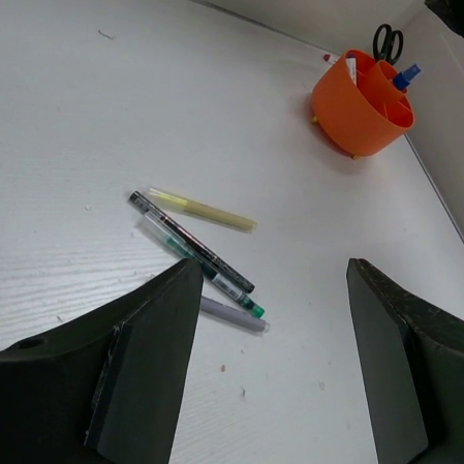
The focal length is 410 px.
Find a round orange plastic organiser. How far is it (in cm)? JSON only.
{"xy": [365, 117], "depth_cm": 55.8}
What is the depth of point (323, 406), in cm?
37.7
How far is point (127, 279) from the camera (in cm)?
32.0
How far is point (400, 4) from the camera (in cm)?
79.3
